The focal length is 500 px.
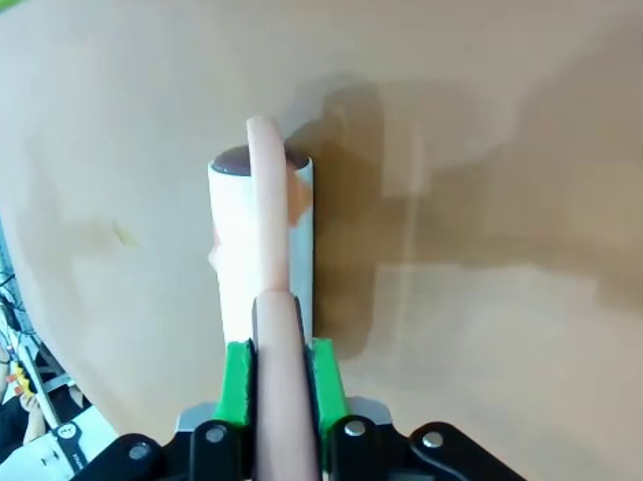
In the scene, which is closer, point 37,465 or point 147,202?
point 147,202

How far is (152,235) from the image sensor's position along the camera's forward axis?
348mm

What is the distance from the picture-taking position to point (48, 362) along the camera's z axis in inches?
81.91

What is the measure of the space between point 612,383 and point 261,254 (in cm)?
13.5

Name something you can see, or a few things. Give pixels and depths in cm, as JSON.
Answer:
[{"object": "table", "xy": [535, 196], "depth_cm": 15.1}, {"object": "lint roller", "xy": [263, 230], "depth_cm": 18.3}]

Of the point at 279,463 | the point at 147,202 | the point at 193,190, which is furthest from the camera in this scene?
the point at 147,202

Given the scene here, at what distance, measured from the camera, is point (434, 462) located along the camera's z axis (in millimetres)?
102

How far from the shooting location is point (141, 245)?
0.37 m

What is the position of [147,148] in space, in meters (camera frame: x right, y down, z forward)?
(-0.117, -0.063, 0.318)

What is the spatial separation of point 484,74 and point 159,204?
24.3 cm

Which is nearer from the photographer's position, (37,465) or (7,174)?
(7,174)

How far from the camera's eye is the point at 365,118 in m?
0.19

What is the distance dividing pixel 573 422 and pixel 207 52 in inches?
9.54

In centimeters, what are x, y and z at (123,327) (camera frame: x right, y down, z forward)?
(-19.4, 8.5, 45.8)

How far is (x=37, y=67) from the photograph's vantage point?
1.465ft

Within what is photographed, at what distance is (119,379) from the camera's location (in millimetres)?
526

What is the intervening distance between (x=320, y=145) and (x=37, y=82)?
41.4cm

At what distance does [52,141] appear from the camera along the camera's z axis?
465 millimetres
